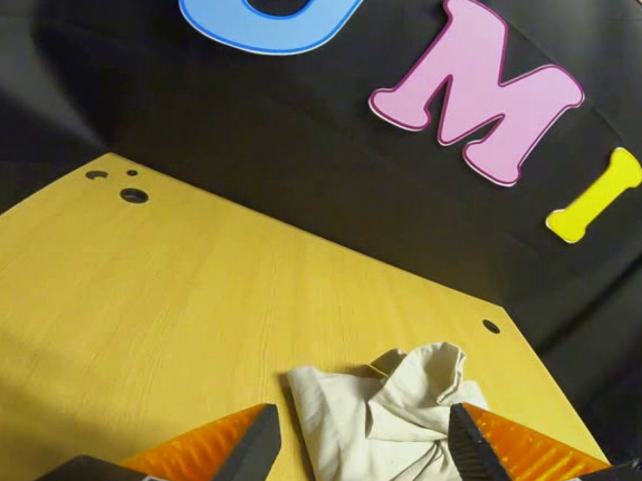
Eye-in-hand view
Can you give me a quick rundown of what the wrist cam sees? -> A crumpled piece of cream cloth sits near the gripper, whose orange-padded jaws show at the bottom of the frame. Behind it is a black backdrop with big colourful letters on it, and the view is tilted.
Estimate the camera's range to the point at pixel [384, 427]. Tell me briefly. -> Around 30.9 cm.
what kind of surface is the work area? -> A light yellowish wood-look tabletop
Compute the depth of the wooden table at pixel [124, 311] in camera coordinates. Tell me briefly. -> 37.4 cm, roughly.
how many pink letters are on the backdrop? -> There is one fully visible pink letter, an M.
